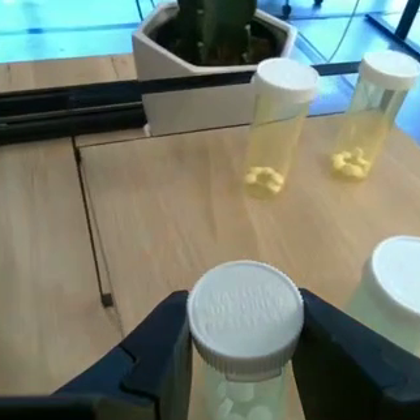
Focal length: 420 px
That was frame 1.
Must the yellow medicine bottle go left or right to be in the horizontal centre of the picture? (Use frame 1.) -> left
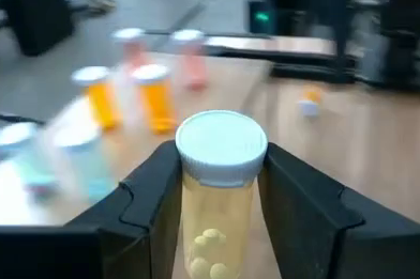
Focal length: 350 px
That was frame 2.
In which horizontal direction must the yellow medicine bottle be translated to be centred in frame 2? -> right
